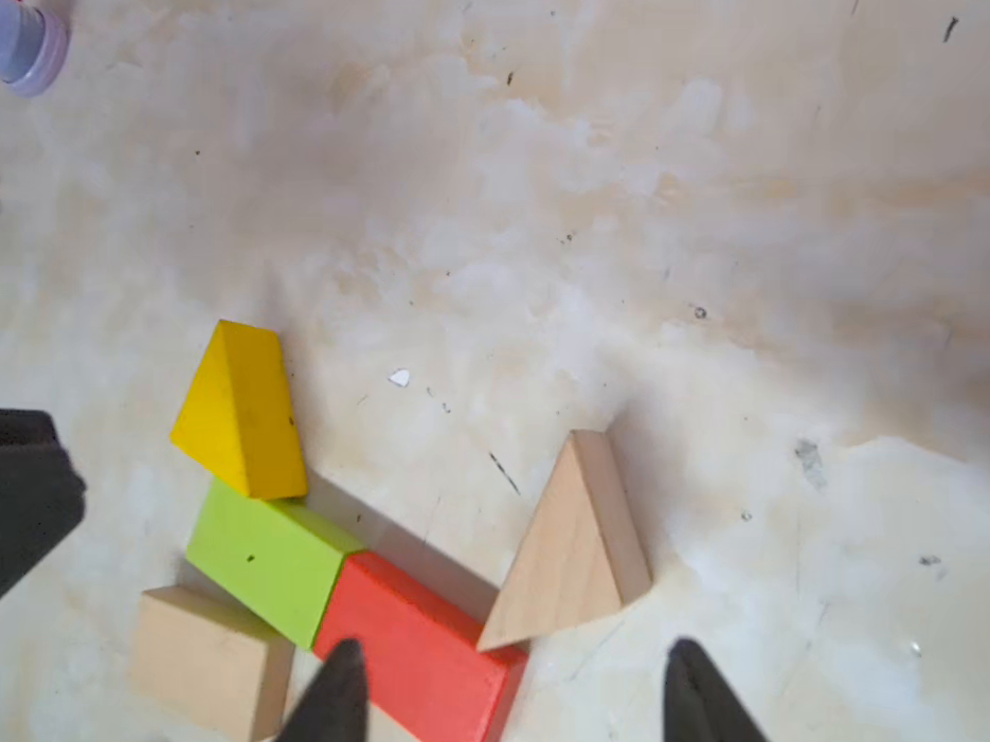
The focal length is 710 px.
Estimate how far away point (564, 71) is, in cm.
23.6
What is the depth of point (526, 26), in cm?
24.6
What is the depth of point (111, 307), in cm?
30.9
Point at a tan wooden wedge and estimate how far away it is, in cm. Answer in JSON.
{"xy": [570, 553], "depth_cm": 17.3}
